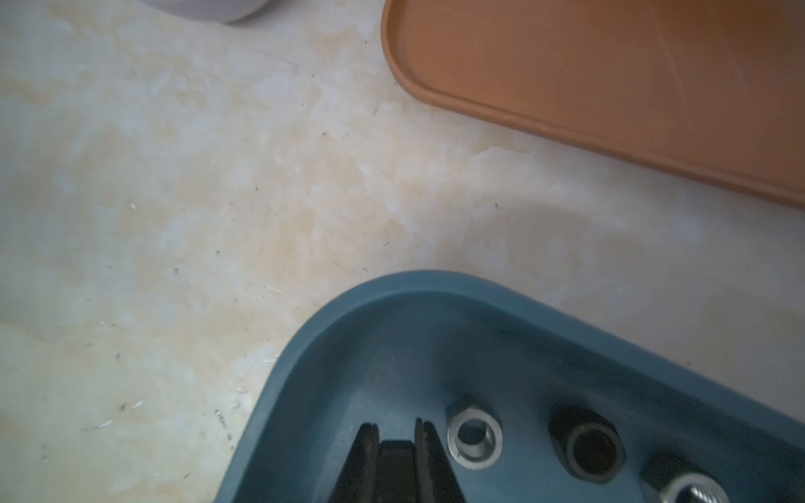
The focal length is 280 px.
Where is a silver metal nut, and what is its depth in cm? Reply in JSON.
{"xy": [473, 426], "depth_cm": 13.1}
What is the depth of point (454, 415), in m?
0.128
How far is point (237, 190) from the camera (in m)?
0.152
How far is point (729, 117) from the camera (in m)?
0.125
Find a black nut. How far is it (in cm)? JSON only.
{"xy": [588, 446], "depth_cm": 12.0}
